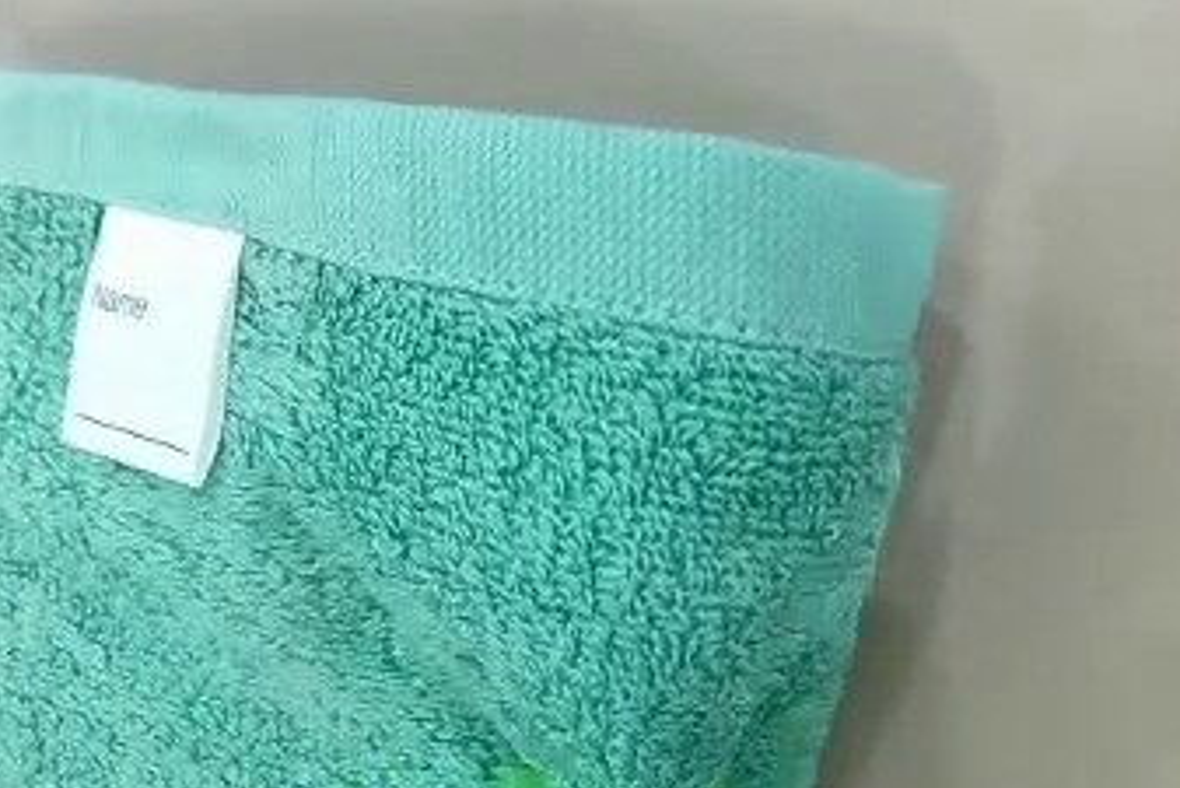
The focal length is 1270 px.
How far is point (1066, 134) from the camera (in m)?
0.143
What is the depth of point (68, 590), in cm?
16.2
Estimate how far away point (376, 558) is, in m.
0.133
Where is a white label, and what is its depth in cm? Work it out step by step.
Location: (159, 344)
Edges: (135, 467), (171, 217)
Apparent span = sqrt((171 - 135)^2 + (467 - 217)^2) = 253 px
Physical span: about 3.1 cm
Distance from the camera = focal length * physical span / apparent span = 1270 * 3.1 / 253 = 15.6 cm
